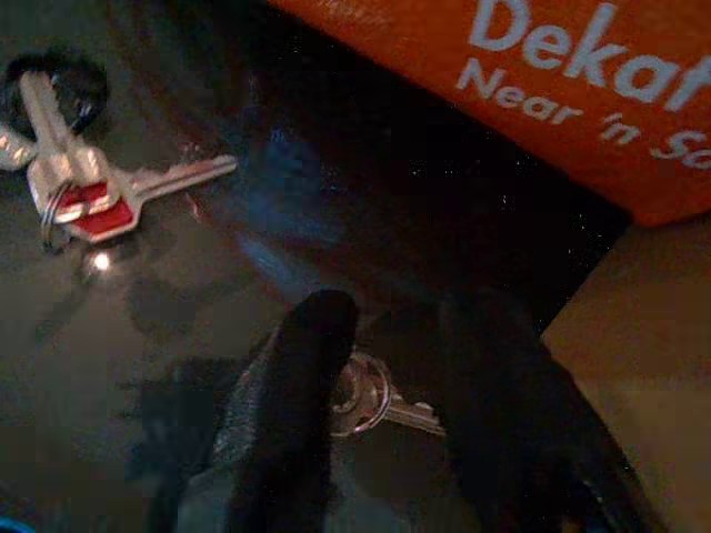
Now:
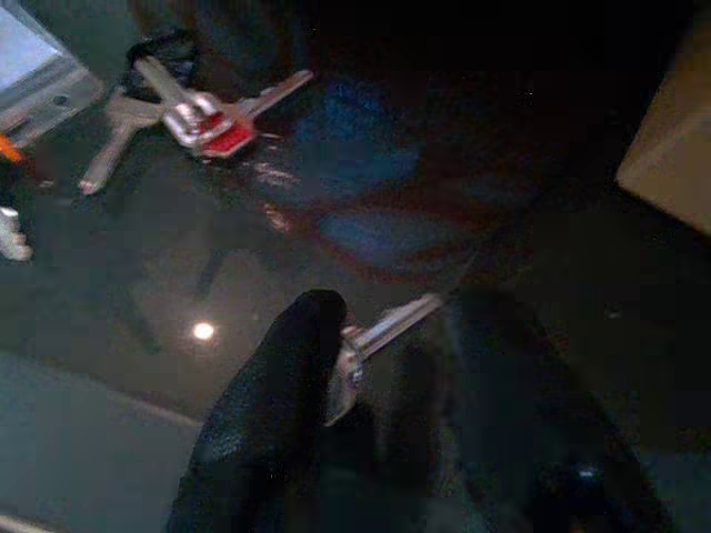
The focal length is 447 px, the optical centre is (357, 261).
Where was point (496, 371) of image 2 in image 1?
on the gripper
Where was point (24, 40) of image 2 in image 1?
out of view
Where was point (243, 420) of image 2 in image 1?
on the gripper
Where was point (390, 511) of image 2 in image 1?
out of view
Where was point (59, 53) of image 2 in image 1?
out of view
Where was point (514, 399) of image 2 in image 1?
on the gripper
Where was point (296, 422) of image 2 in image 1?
on the gripper
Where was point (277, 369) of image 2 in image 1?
on the gripper
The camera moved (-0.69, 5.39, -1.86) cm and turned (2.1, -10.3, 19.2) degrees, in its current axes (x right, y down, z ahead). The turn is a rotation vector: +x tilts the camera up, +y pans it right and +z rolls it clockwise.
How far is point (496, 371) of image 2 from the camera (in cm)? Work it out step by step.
Same point in image 1: it moves with the camera, so can't triangulate
Depth ≈ 6.8 cm
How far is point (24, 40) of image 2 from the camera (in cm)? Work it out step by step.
Same point in image 1: out of view, so can't triangulate
Depth ≈ 14.7 cm
